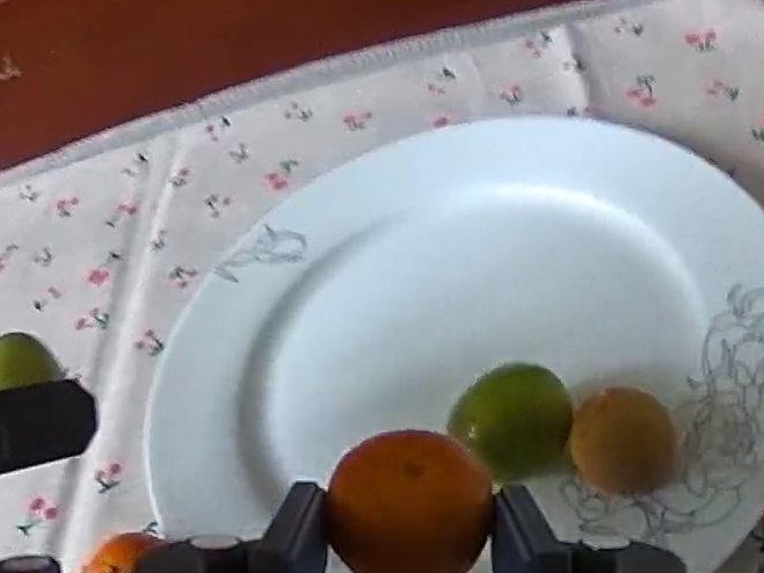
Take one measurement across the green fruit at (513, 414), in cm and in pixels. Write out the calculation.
True size ≈ 3.0 cm
Endpoints: (478, 379), (559, 461)
Apparent size = √((559 − 478)² + (461 − 379)²) = 115 px
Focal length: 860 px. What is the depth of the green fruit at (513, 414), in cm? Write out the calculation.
Distance from the camera = focal length × true size ÷ apparent size = 860 × 3.0 ÷ 115 = 22.4 cm
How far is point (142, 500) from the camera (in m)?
0.27
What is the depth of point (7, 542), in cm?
27.4
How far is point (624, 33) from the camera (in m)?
0.35
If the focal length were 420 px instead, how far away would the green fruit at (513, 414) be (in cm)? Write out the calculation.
Distance from the camera = focal length × true size ÷ apparent size = 420 × 3.0 ÷ 115 = 11.0 cm
